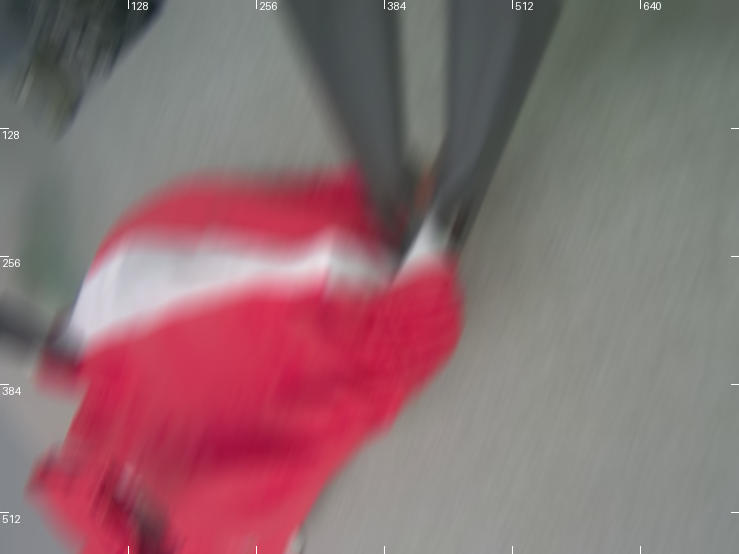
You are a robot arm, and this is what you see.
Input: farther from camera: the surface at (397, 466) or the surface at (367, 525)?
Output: the surface at (367, 525)
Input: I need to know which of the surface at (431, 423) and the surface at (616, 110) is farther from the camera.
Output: The surface at (431, 423), by depth.
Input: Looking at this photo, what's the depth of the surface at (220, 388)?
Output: Close to 17.6 cm.
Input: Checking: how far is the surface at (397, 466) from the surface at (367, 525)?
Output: About 6.0 cm, straight-line.
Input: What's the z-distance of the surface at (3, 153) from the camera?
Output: About 26.8 cm.
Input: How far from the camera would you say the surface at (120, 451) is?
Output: Somewhere near 23.3 cm.
